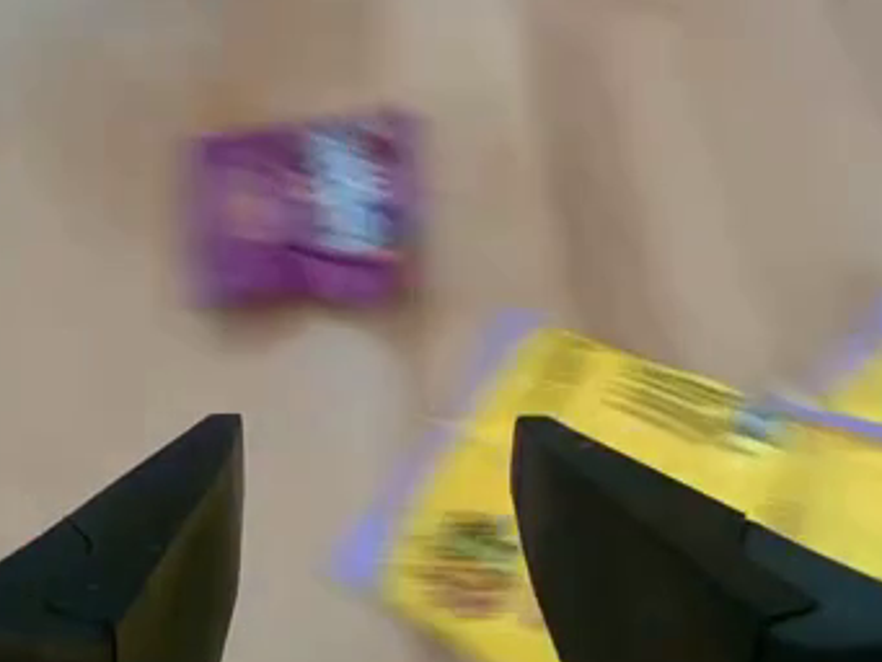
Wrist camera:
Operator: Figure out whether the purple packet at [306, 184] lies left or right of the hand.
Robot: left
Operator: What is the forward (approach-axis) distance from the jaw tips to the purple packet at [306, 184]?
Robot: Looks like 0.159 meters.
